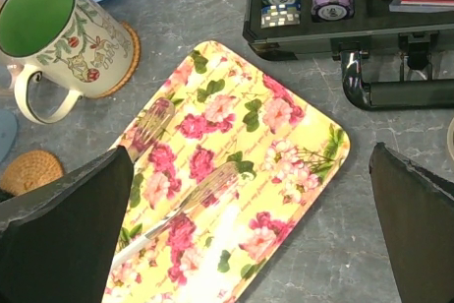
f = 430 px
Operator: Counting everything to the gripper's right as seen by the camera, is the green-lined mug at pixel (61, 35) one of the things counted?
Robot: no
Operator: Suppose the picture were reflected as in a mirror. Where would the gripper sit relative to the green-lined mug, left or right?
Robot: left
